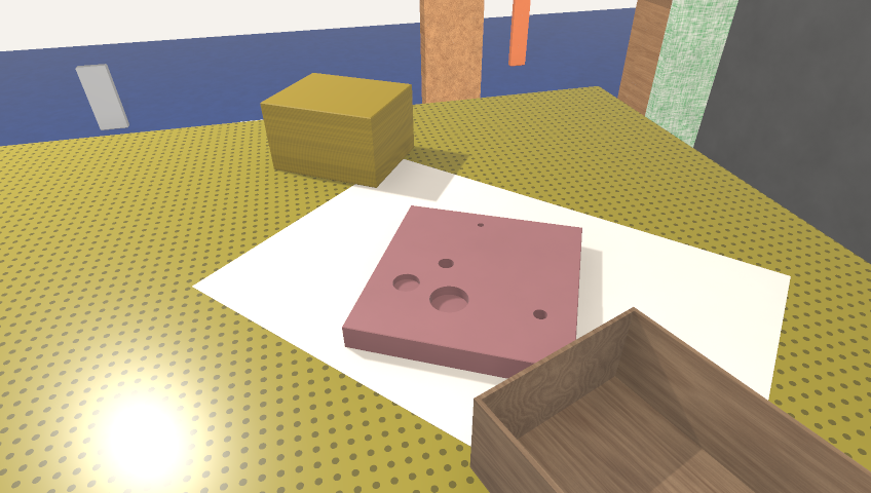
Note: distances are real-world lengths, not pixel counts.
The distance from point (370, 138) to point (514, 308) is 0.224 meters.
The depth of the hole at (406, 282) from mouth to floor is 0.005 meters.
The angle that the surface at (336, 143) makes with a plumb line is 0 degrees.
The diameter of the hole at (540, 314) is 0.009 meters.
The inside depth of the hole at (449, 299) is 0.008 meters.
